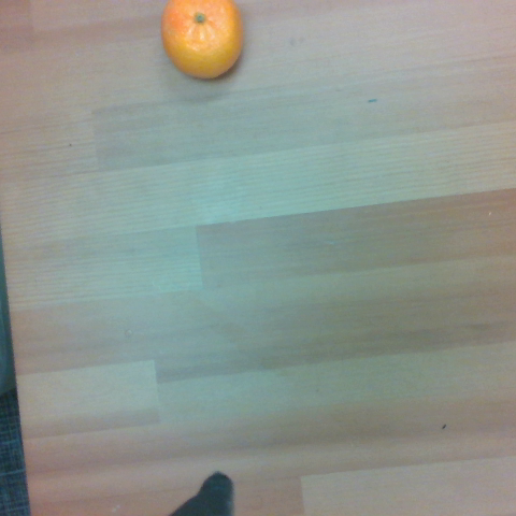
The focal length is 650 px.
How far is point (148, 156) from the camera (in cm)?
42.3
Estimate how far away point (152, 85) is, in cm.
42.5
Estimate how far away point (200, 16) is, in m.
0.389
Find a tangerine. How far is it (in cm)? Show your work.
Location: (201, 36)
Edge pixels: (162, 39), (242, 39)
Apparent size = 242 - 162 = 80 px
Actual size ≈ 4.8 cm
Distance from the camera = focal length × actual size / apparent size = 650 × 4.8 / 80 = 39.0 cm
